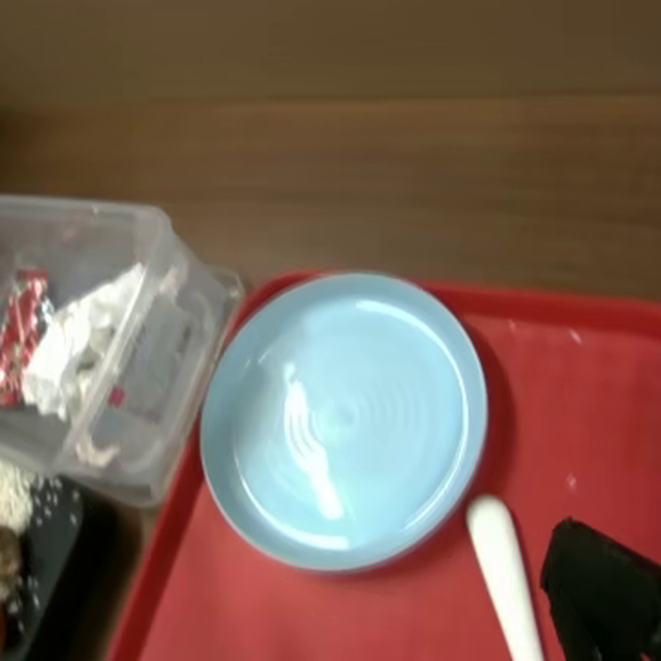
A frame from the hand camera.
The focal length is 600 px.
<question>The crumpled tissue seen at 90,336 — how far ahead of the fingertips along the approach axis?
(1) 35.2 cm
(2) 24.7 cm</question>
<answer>(1)</answer>
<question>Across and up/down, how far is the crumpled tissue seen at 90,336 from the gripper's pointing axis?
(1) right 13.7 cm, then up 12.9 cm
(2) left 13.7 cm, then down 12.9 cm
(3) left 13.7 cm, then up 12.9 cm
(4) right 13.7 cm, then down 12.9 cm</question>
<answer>(2)</answer>
